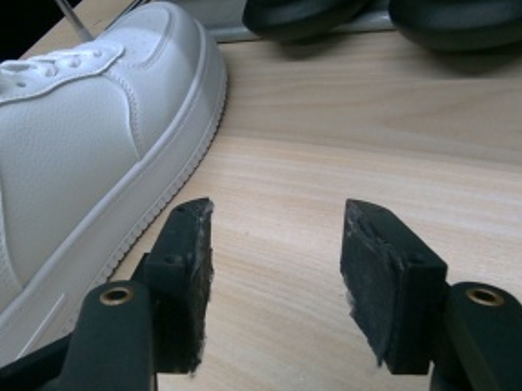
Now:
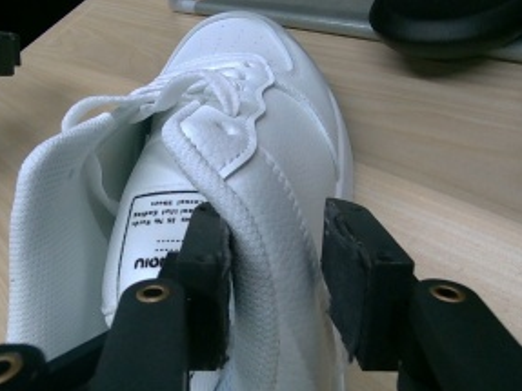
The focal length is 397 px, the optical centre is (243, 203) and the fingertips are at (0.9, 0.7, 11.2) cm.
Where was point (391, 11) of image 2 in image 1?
[254, 5]
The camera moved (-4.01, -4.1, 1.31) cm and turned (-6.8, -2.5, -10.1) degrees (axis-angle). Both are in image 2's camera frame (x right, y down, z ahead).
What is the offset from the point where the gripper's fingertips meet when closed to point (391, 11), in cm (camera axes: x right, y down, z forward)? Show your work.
Same point in image 1: (254, 5)
Lens distortion: small
With the camera's turn undone = (254, 5) rotated by (6.8, 2.5, 10.1) degrees = (314, -52)
Shift in x = 314 − 391 = -77 px
Pixels from centre = 314 − 243 = 71 px
Depth = (focal length × move right − pixels from centre × move ahead) / shift = (397 × (-4.01) − 71 × 1.31) / (-77) = (-1591.97 − 93.01) / (-77) = -1684.98 / (-77) = 21.9 cm
Right of the camera ≈ 8.3 cm
Down from the camera ≈ -10.6 cm
Offset = (right, down, depth) − fingertips = (8.3, -10.6, 21.9) − (0.9, 0.7, 11.2) = (7.4, -11.3, 10.7) cm
Between the fingers? no
